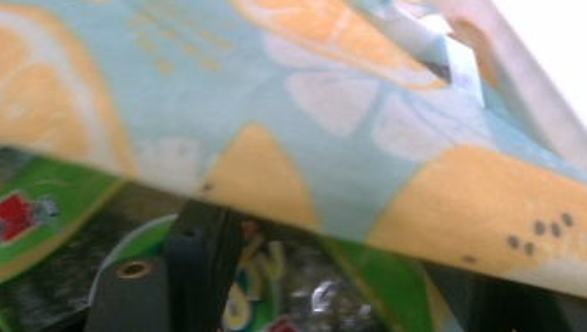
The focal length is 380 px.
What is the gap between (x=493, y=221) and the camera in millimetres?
60

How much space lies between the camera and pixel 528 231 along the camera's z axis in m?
0.061

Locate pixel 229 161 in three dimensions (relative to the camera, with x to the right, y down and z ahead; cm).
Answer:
(-1.0, -0.1, 6.0)

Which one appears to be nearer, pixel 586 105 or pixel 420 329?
pixel 420 329

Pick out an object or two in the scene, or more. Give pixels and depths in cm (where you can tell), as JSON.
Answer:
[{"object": "bag", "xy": [289, 112]}, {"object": "packet", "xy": [289, 315], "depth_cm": 10.5}]

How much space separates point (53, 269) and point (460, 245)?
89 millimetres

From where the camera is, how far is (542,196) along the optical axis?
64mm

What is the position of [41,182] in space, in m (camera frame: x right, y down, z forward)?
(-0.064, 0.004, 0.096)

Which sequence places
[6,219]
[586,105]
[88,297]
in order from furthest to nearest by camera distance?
1. [586,105]
2. [6,219]
3. [88,297]

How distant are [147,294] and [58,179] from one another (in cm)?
5.3

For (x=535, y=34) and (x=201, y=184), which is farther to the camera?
(x=535, y=34)

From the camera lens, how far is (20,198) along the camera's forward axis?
0.326 feet

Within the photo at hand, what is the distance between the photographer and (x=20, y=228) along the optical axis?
0.360 feet

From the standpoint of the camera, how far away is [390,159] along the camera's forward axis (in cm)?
6.2

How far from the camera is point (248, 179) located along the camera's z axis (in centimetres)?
6.0

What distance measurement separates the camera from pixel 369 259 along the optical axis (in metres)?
0.092

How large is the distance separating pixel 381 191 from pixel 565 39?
133mm

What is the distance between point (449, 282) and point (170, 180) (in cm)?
6.2
